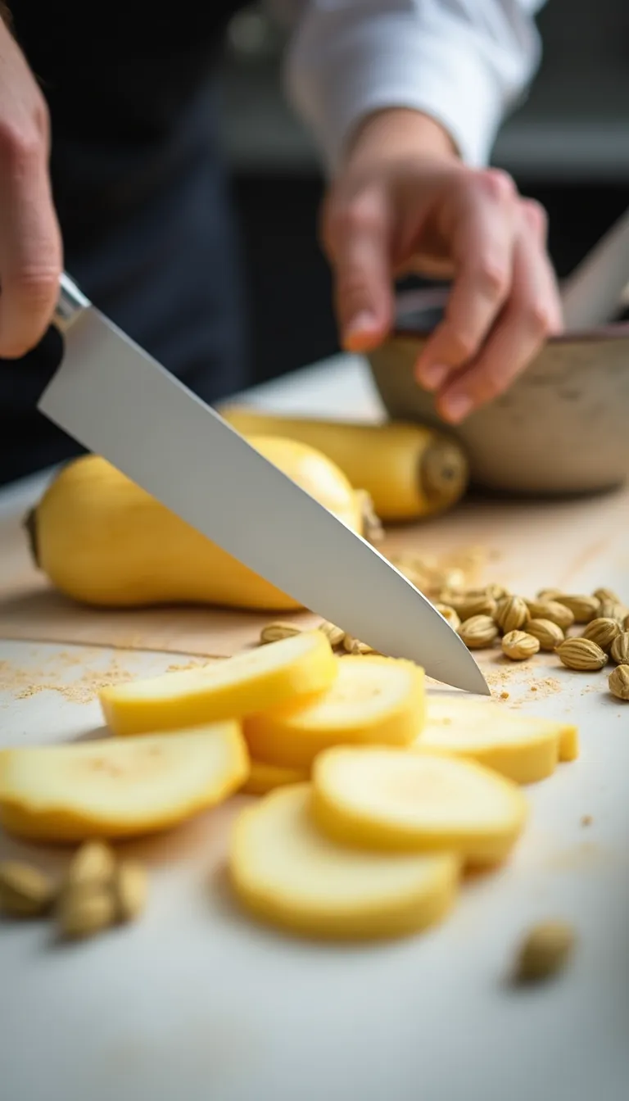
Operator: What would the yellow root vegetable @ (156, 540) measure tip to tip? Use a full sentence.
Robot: The estimated length of the yellow root vegetable @ (156, 540) is 135 millimetres.
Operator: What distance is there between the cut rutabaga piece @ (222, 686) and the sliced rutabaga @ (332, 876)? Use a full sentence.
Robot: From the cut rutabaga piece @ (222, 686) to the sliced rutabaga @ (332, 876) it is 84 millimetres.
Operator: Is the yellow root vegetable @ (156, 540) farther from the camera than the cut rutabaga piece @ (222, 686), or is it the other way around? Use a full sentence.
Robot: Of the yellow root vegetable @ (156, 540) and the cut rutabaga piece @ (222, 686), the more distant from the viewpoint is the yellow root vegetable.
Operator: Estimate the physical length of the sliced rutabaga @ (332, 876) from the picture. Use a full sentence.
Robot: A ruler laid along the sliced rutabaga @ (332, 876) would read about 65 millimetres.
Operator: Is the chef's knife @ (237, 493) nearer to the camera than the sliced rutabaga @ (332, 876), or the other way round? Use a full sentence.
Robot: Checking the sliced rutabaga @ (332, 876) against the chef's knife @ (237, 493), the one with less depth is the sliced rutabaga.
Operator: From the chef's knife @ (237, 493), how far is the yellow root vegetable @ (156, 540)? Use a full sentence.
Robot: A string stretched from the chef's knife @ (237, 493) to the yellow root vegetable @ (156, 540) would measure 70 millimetres.
